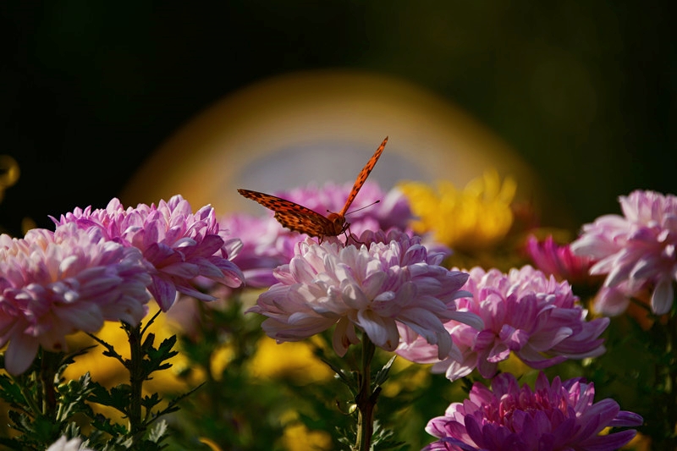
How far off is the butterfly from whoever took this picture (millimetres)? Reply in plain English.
496 millimeters or so.
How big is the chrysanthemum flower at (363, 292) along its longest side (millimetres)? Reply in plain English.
Around 69 millimeters, longest side.
